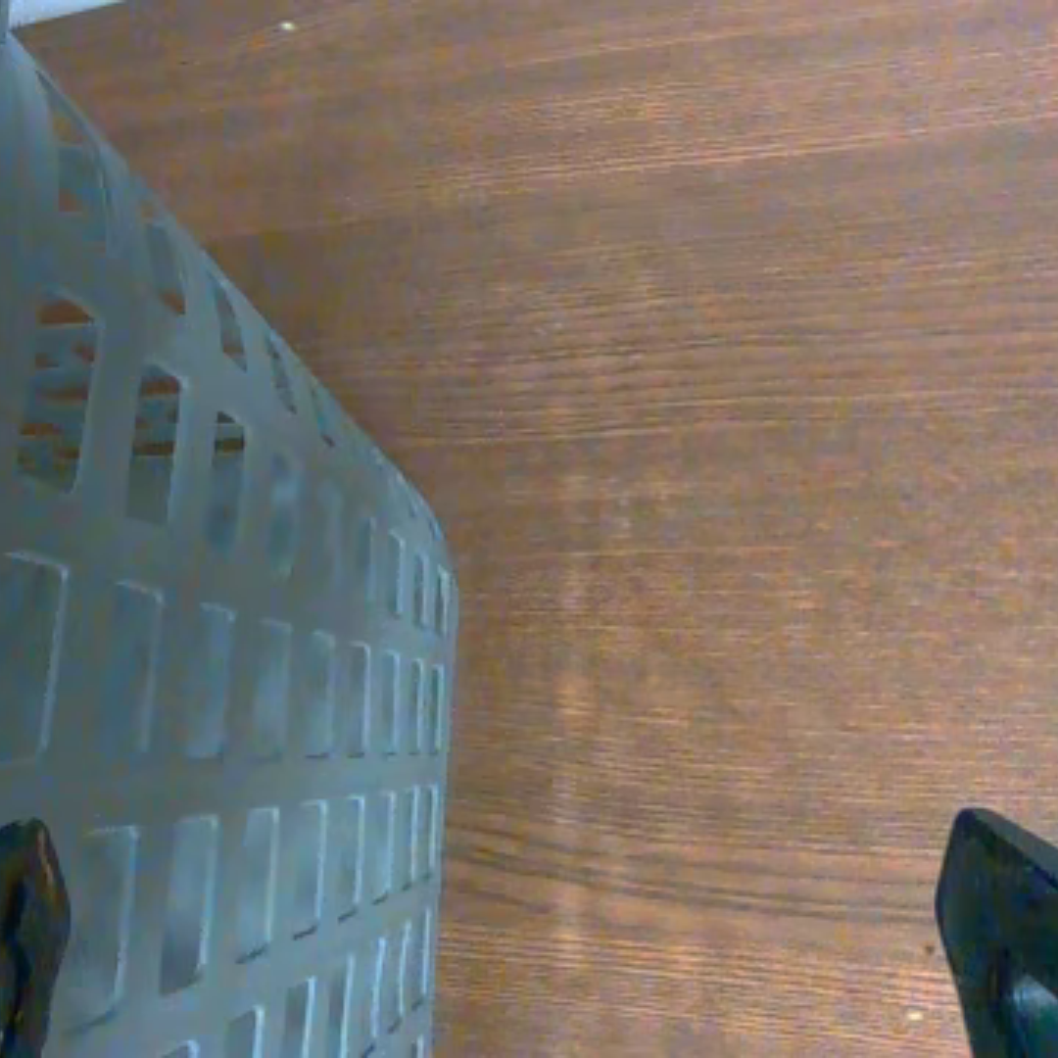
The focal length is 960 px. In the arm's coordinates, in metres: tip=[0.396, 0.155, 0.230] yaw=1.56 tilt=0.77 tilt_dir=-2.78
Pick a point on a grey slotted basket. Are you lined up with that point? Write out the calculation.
Grey slotted basket: pixel (163, 680)
Spot straight below the gripper: (742, 807)
Offset right in the image ~ -0.071 m
Offset up in the image ~ 0.023 m
Image right, in the arm's axes = (cos(yaw), sin(yaw)) = (cos(1.56), sin(1.56)) = (0.011, 1.000)
Image up, in the arm's axes = (-sin(yaw), cos(yaw)) = (-1.000, 0.011)
Move = offset right * image right + offset up * image up = -0.071 * (0.011, 1.000) + 0.023 * (-1.000, 0.011) = (-0.024, -0.071) m
New position = tip + move = (0.396, 0.155) + (-0.024, -0.071) = (0.372, 0.084) m
Length of the move = sqrt((-0.024)**2 + (-0.071)**2) = 0.075 m
Lined up (within 0.02 m)? 0.075 >= 0.02, so no
